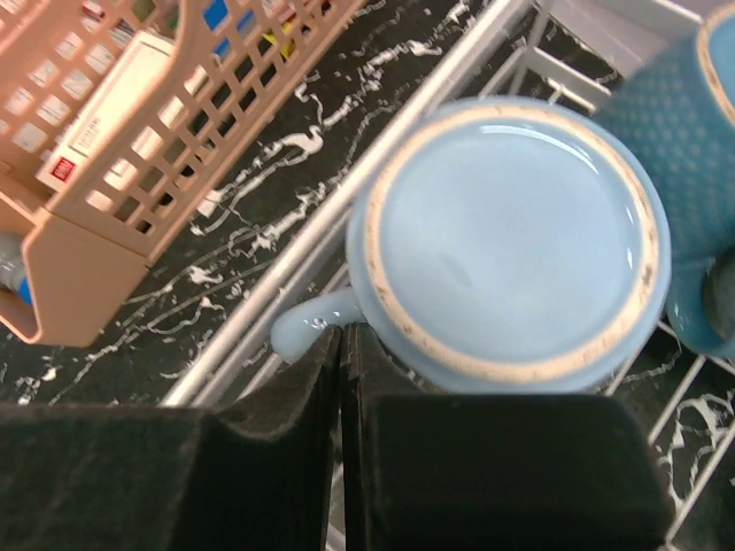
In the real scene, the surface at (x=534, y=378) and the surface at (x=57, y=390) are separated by 28.1 cm, point to point.
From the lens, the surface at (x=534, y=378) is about 13.1 cm away.
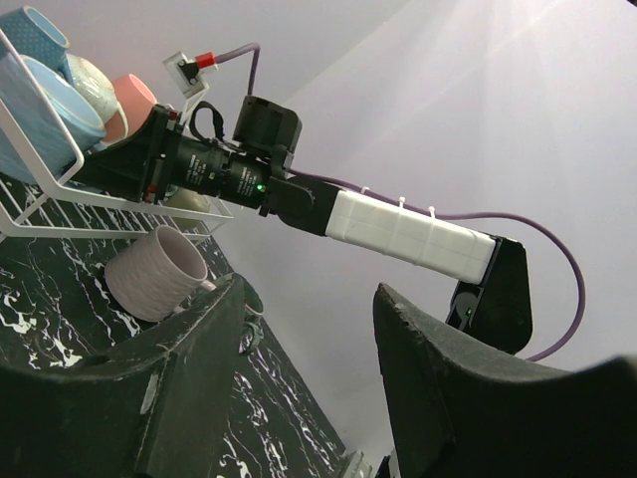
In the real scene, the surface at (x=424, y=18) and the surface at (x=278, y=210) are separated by 72.8 cm, point to point.
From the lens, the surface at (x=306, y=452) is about 61.3 cm away.
